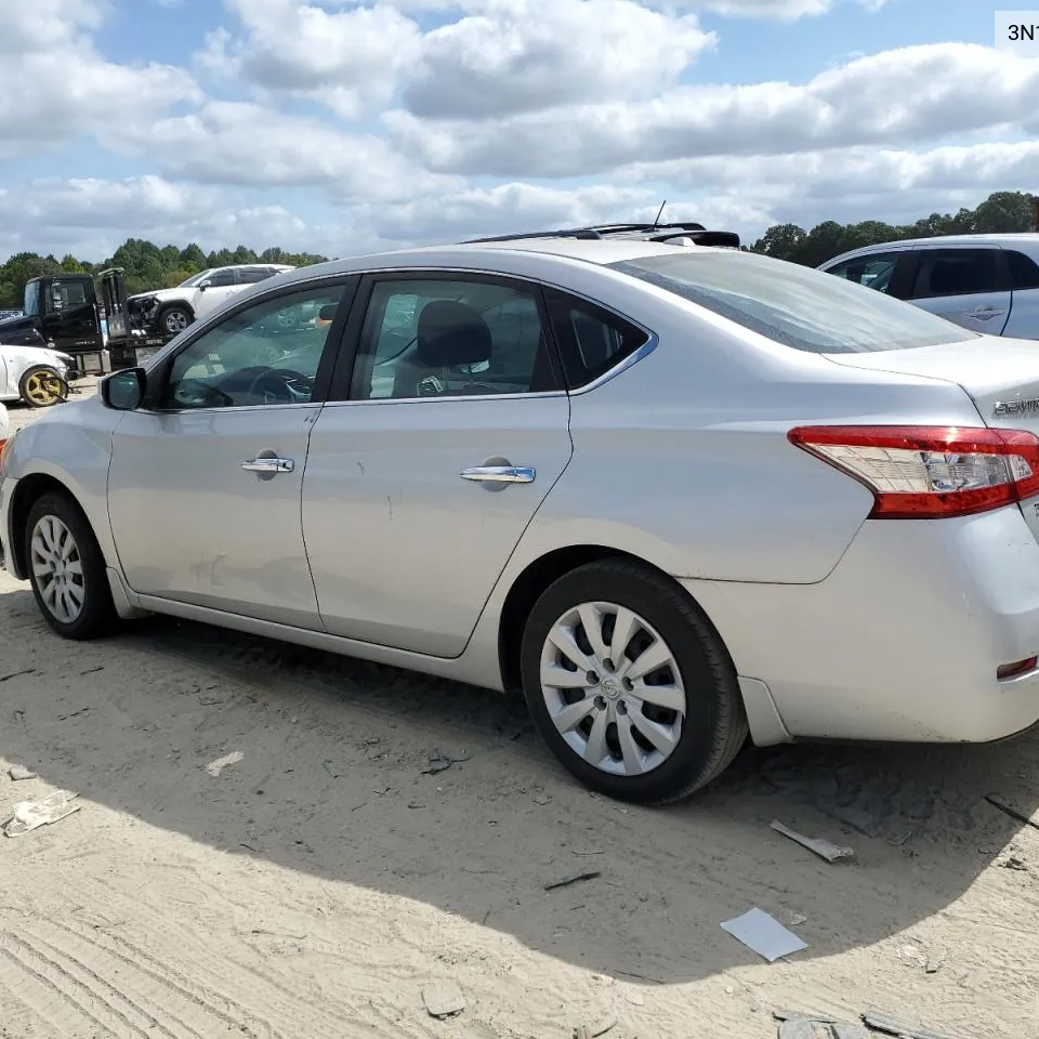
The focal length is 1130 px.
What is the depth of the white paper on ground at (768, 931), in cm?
288.5
